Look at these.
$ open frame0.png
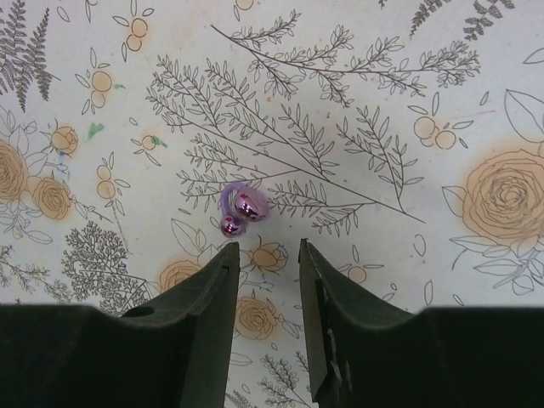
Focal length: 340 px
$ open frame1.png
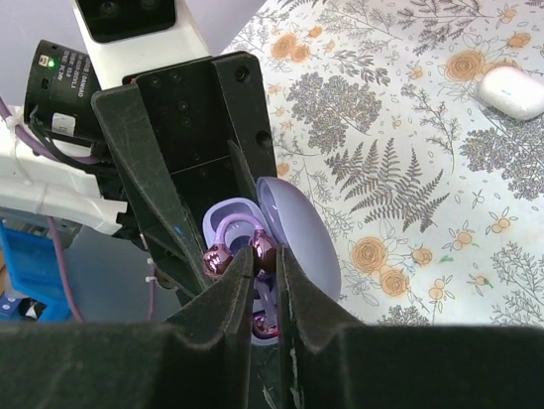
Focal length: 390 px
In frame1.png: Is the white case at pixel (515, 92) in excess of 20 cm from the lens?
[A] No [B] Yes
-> B
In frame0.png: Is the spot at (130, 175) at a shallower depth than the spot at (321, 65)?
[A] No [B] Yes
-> A
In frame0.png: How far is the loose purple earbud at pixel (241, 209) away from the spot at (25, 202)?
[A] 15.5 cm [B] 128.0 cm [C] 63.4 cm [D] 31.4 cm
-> A
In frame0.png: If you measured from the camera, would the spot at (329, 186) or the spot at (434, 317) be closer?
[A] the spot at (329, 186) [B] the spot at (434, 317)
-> B
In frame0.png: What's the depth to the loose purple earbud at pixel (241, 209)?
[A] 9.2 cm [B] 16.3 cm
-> B
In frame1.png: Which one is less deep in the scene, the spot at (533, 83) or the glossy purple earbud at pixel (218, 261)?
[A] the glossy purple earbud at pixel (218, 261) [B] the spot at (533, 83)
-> A
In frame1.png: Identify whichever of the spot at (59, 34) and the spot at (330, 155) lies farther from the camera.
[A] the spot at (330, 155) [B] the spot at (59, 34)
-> B
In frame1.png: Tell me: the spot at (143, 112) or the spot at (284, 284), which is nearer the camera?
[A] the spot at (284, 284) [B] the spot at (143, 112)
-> A
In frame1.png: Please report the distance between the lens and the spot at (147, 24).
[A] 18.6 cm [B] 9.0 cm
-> A
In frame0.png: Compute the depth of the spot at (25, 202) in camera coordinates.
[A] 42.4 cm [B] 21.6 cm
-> B
